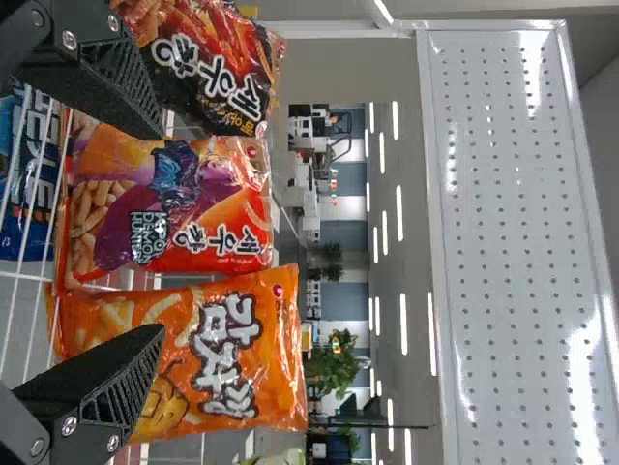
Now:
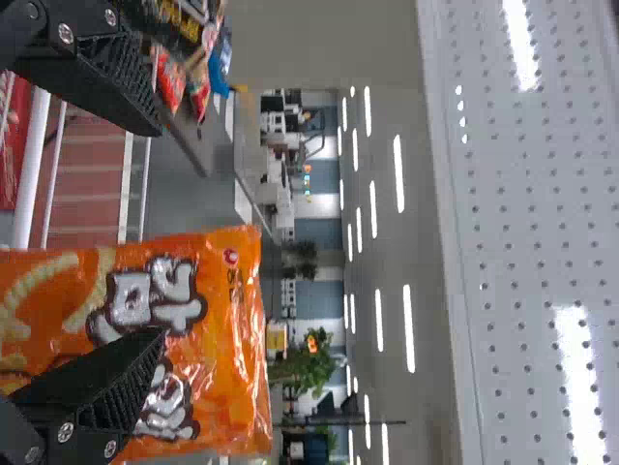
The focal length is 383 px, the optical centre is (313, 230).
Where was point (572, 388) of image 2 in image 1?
[528, 390]
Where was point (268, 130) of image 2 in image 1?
[295, 134]
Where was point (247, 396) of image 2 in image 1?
[289, 390]
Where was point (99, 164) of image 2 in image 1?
hidden
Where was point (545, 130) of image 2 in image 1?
[518, 190]
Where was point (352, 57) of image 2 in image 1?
[378, 73]
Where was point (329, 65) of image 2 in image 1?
[355, 80]
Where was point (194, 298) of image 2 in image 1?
[254, 322]
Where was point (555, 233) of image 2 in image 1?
[522, 272]
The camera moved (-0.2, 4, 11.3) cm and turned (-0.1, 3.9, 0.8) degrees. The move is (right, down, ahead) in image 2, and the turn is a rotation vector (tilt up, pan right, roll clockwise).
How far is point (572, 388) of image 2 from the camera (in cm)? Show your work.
Same point in image 1: (528, 390)
Lens distortion: small
Without the rotation = (528, 390) rotated by (0.1, -3.9, -0.8) degrees = (497, 381)
Shift in x = 497 - 572 = -75 px
Pixels from centre = 497 - 313 = 184 px
Depth = (focal length * move right - pixels from centre * move ahead) / shift = (383 * (-0.2) - 184 * 11.3) / (-75) = (-76.6 - 2079.2) / (-75) = -2155.8 / (-75) = 28.7 cm
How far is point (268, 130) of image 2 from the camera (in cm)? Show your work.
Same point in image 1: (295, 134)
Lens distortion: small
Without the rotation = (295, 134) rotated by (0.1, -3.9, -0.8) degrees = (267, 133)
Shift in y = 133 - 130 = 3 px, too small to triangulate
Depth: about 677.6 cm
